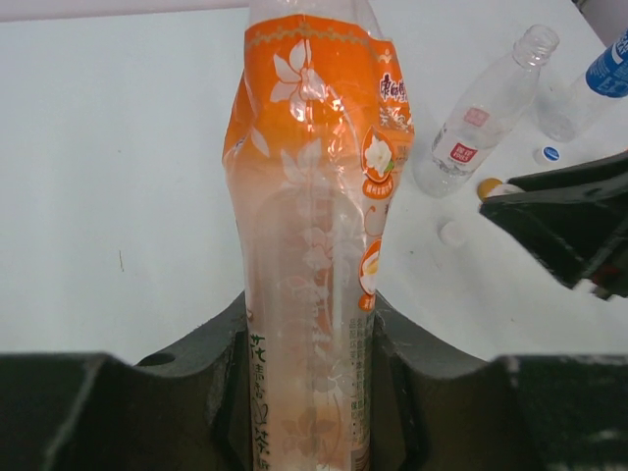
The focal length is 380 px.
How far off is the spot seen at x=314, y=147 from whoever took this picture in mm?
82 millimeters
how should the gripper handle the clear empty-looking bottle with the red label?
Grip lightly around the body, it could crush or tip.
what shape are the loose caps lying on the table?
They're small and round, like discs.
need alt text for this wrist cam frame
A translucent plastic package with orange floral print in front of a gripper, over a white table with clear bottles and loose caps.
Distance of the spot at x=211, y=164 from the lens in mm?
481 millimeters
